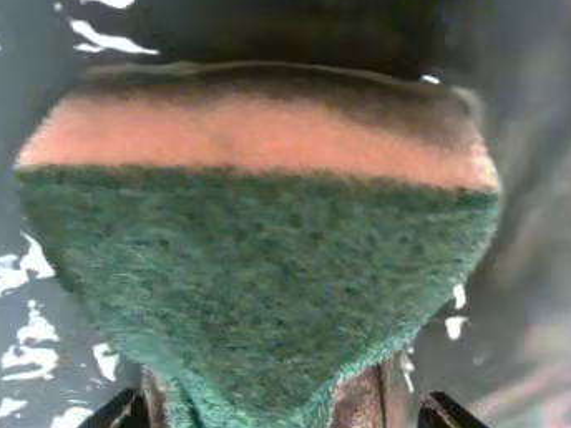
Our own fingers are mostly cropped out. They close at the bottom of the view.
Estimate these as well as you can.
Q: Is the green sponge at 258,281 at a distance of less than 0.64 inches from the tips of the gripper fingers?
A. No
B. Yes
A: A
